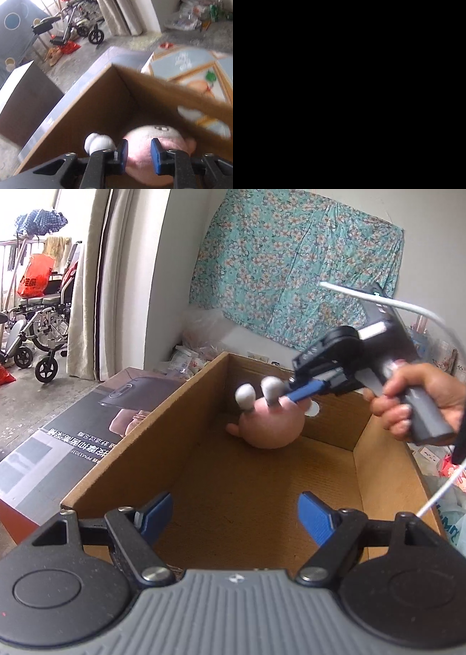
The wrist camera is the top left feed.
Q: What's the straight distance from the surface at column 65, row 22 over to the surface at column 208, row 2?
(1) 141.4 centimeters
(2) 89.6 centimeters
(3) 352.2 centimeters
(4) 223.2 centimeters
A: 1
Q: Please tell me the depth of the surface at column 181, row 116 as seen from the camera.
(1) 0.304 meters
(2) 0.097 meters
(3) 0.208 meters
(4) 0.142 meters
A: 3
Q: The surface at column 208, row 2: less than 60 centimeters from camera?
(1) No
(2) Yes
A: 1
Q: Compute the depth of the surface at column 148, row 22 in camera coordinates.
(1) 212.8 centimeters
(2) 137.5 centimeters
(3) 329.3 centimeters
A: 2
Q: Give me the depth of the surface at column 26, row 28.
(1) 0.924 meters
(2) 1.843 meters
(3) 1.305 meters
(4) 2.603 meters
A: 2
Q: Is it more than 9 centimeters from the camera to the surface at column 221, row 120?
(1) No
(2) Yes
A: 2
